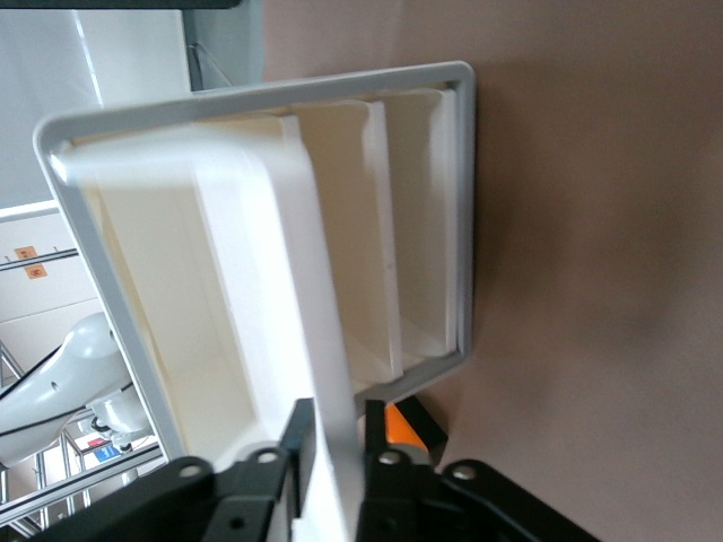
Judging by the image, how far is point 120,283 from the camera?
0.247 m

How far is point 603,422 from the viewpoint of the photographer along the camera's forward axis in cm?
32.6

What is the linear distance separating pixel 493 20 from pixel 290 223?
0.269 meters

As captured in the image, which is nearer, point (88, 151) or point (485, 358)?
point (88, 151)

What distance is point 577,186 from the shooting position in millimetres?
293

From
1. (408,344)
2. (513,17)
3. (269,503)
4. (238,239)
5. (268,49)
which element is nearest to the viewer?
(269,503)

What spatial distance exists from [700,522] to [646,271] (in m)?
0.169

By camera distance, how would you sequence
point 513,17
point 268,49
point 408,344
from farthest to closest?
point 268,49 → point 408,344 → point 513,17

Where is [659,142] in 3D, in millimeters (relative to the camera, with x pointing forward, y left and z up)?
(242, -164, 74)

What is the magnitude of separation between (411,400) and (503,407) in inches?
6.70

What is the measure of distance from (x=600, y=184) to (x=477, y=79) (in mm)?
129

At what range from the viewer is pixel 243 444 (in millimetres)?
333

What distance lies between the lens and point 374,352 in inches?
16.10

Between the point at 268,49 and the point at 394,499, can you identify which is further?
the point at 268,49

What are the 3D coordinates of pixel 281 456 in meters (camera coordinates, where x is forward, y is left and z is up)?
(0.120, 0.023, -0.050)

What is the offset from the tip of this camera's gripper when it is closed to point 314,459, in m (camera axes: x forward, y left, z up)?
(-0.007, 0.008, -0.004)

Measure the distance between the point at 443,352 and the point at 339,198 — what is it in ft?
0.654

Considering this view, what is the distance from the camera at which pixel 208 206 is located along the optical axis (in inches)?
9.46

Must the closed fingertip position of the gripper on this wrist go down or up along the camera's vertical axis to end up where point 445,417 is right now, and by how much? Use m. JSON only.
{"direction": "down", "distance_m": 0.106}

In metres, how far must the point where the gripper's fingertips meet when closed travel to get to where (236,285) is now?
0.117

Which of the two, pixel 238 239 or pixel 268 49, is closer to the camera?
pixel 238 239

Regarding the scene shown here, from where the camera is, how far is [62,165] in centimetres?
20.9

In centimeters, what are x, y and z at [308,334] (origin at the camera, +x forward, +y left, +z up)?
(14.7, 1.9, -2.0)

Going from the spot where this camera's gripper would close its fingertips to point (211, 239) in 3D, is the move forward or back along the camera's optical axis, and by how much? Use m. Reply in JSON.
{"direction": "forward", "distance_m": 0.095}

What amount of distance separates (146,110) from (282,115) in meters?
0.081

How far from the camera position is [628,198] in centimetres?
26.5

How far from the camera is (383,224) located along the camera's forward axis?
0.350 m
